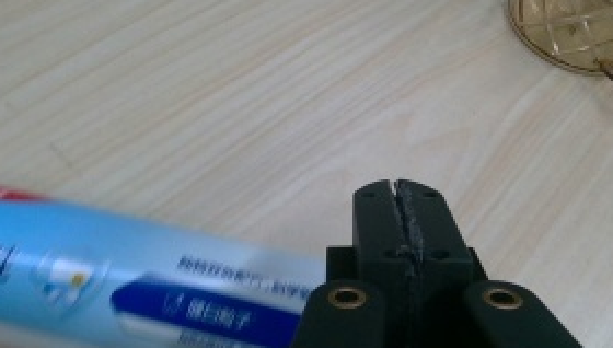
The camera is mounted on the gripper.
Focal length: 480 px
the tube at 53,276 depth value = 12.2 centimeters
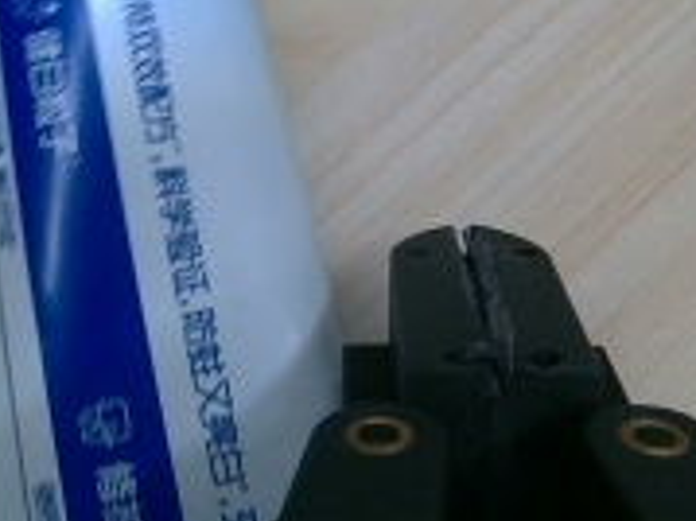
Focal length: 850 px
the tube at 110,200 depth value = 10.7 centimeters
